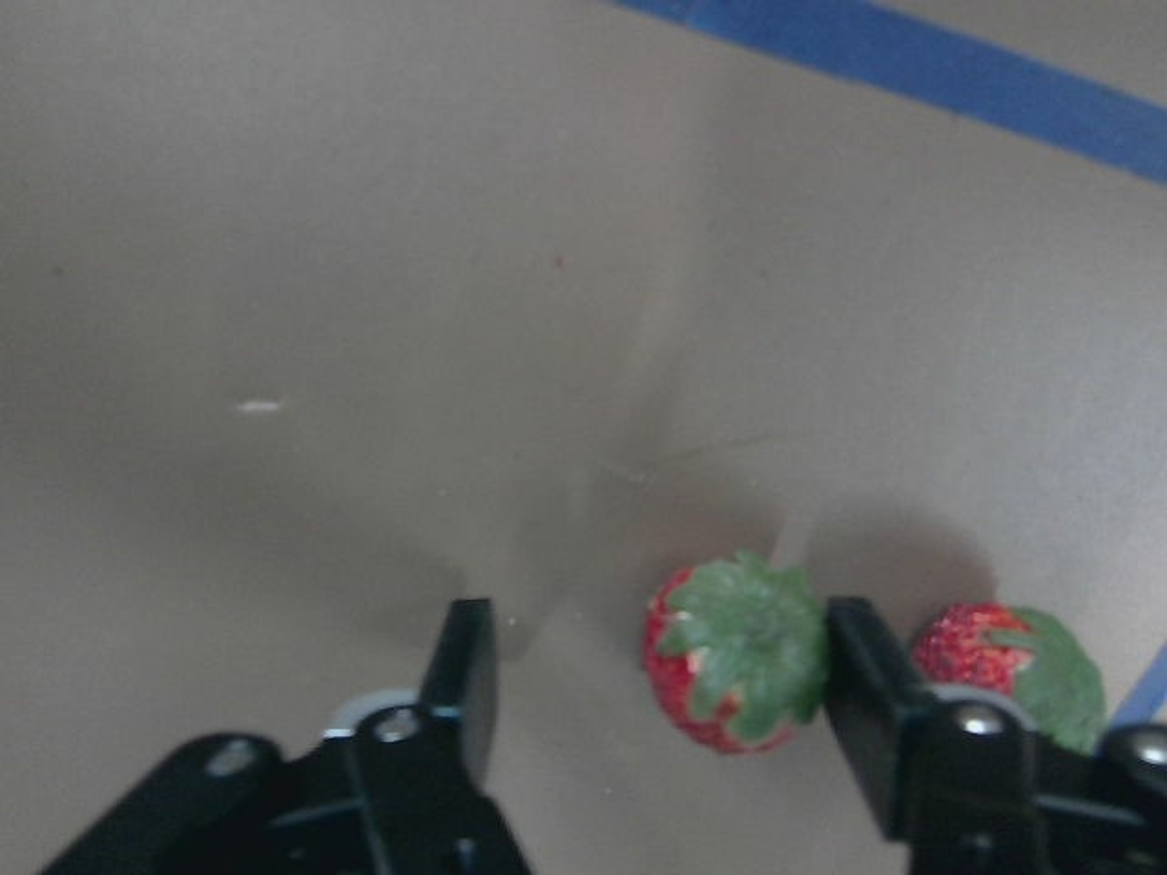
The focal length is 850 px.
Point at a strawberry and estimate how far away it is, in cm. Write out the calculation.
Location: (735, 629)
Edges: (735, 558), (735, 751)
Span in pixels = 751 - 558 = 193 px
True span ~ 3.0 cm
Distance from the camera = focal length * true span / span in pixels = 850 * 3.0 / 193 = 13.2 cm
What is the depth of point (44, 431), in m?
0.13
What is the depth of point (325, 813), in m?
0.10
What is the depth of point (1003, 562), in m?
0.16
